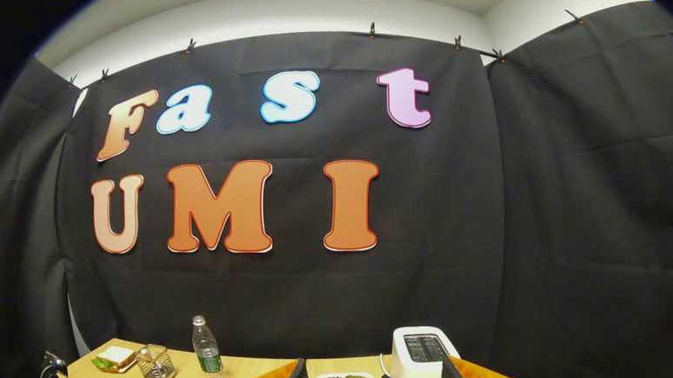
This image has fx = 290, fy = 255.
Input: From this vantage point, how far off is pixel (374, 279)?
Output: approx. 32 inches
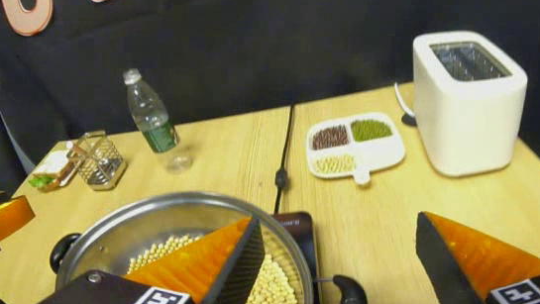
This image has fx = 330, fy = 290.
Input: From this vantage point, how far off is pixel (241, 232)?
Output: approx. 6 inches
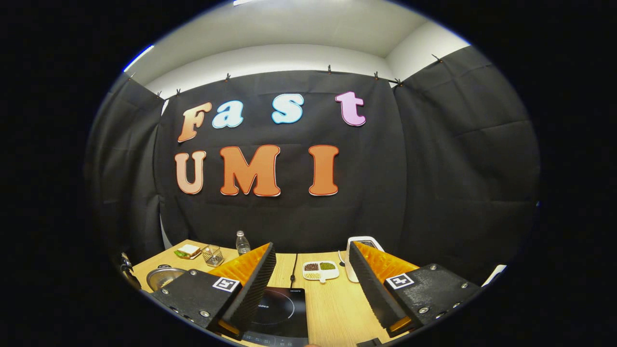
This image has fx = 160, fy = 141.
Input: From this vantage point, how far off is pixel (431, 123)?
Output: approx. 27 inches
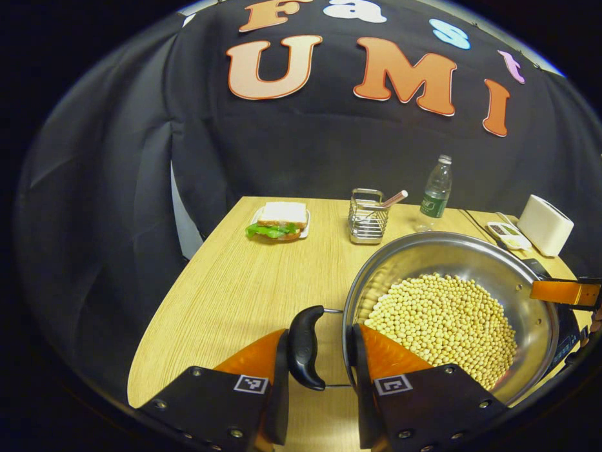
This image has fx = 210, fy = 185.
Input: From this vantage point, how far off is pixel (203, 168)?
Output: approx. 27 inches
